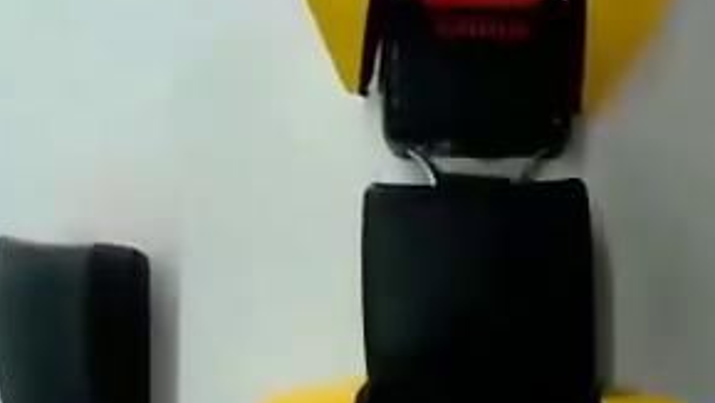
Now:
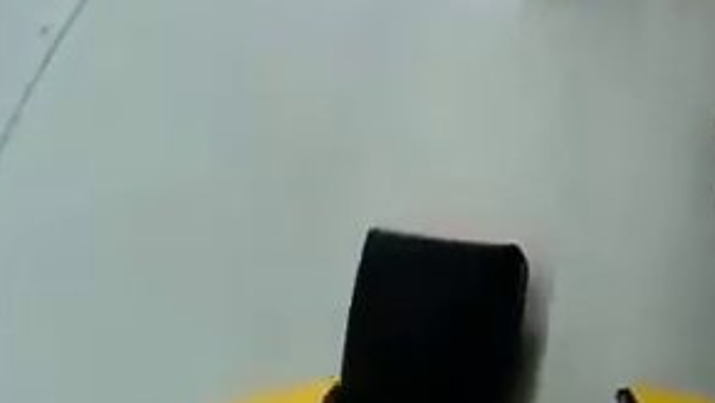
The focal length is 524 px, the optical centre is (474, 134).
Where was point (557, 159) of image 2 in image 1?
[200, 94]
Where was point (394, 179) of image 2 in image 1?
[59, 141]
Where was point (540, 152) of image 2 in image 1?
[184, 88]
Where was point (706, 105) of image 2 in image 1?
hidden
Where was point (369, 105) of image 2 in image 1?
[48, 64]
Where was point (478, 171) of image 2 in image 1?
[126, 121]
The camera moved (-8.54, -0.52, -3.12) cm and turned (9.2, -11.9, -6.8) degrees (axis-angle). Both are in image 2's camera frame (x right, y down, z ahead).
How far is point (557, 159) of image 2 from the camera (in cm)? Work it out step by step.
Same point in image 1: (200, 94)
Lens distortion: too large to triangulate
Estimated depth ~ 19.7 cm
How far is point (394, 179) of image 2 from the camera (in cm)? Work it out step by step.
Same point in image 1: (59, 141)
Lens distortion: too large to triangulate
Estimated depth ~ 20.1 cm
